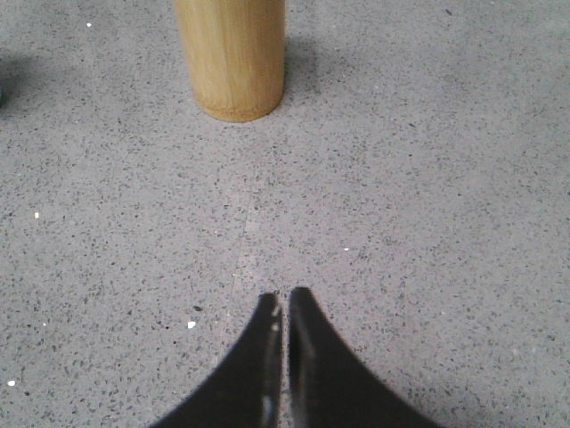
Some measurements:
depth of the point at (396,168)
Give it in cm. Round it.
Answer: 34cm
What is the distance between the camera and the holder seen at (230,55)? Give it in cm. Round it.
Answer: 32cm
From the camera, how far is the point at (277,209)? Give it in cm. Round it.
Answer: 32cm
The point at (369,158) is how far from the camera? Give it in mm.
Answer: 346mm
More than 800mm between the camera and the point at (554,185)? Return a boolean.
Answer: false
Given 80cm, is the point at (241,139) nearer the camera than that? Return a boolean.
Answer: true
